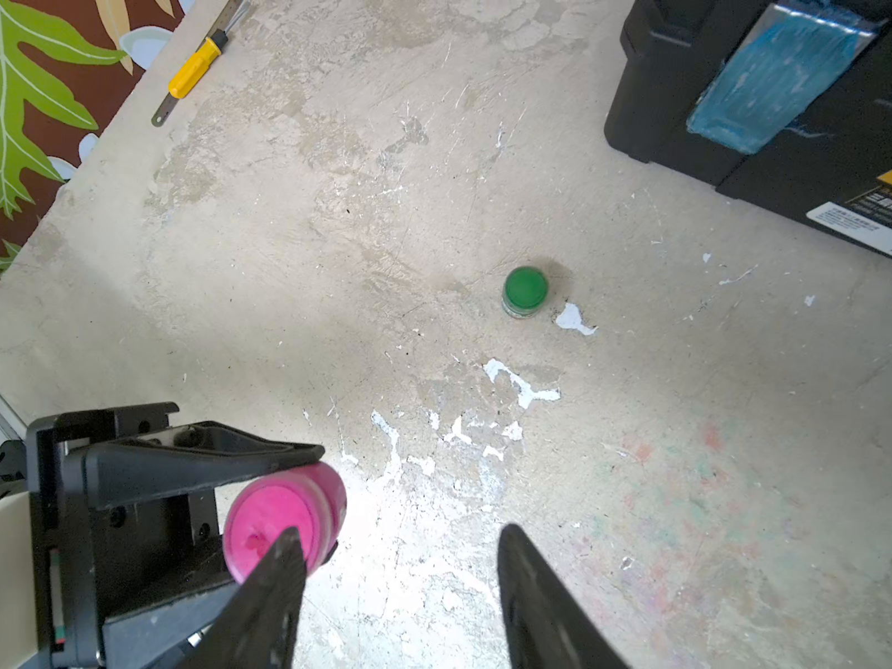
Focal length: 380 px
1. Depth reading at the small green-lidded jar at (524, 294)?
11.2 inches
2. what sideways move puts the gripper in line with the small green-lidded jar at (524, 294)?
right: 3.7 inches
